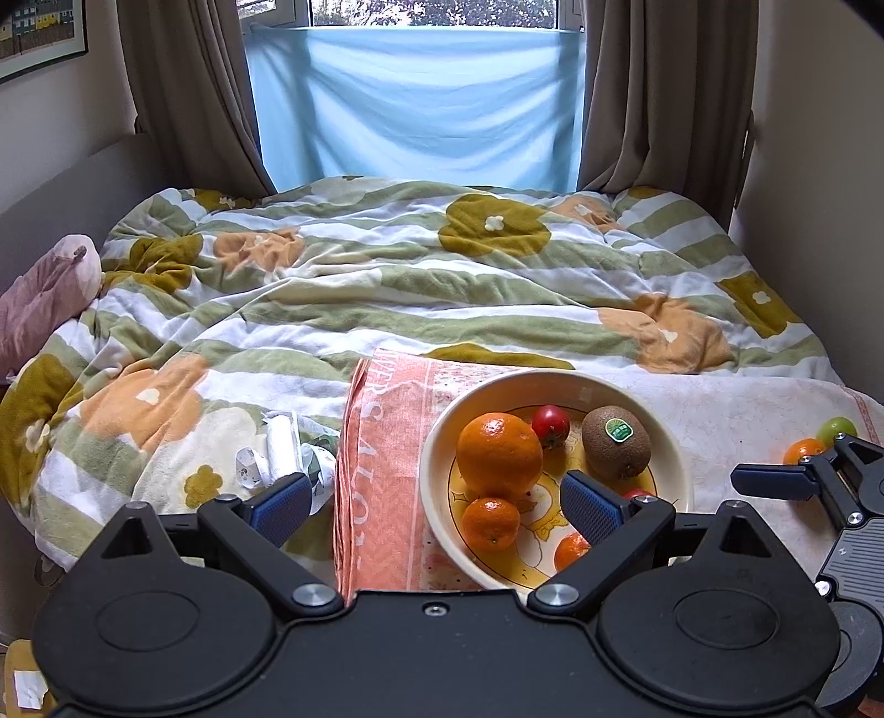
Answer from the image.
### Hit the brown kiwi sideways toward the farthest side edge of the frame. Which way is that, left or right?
left

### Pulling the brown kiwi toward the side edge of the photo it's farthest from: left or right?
left

